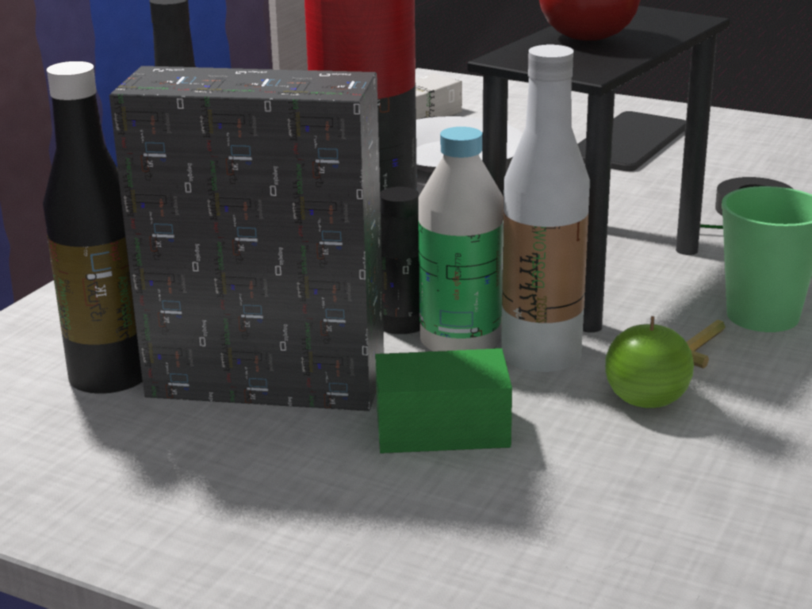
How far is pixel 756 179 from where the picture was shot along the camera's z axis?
1275 millimetres

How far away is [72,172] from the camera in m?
0.905

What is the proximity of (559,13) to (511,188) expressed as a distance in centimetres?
16.3

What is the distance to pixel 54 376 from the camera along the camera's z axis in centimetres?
99.4

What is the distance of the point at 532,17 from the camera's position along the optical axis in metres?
4.433

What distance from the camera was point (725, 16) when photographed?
441.2 centimetres

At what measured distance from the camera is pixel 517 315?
0.977m

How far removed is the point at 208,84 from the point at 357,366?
214 millimetres

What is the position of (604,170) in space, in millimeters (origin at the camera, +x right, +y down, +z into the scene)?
(145, -97, 984)

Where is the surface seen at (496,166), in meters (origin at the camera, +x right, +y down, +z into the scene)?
(0.070, -0.106, 1.037)

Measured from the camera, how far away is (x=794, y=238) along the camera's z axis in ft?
3.257

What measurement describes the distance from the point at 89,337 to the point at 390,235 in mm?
232

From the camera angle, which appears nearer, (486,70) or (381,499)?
(381,499)

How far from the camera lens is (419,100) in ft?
4.817

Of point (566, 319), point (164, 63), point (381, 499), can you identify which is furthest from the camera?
point (164, 63)

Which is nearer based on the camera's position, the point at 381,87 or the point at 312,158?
the point at 312,158

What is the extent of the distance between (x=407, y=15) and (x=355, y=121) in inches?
9.69
